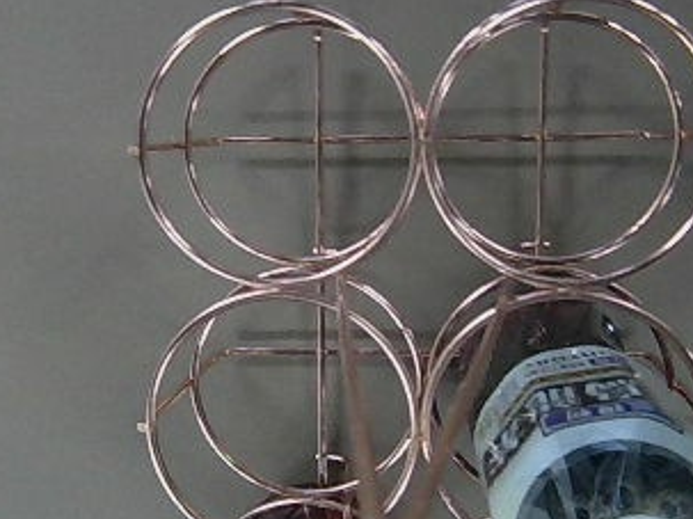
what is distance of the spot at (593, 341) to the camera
0.363 meters

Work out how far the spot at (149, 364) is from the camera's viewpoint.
0.443 meters

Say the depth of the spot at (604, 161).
0.422 meters

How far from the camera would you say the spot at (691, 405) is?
0.405 meters

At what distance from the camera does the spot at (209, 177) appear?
0.435 meters

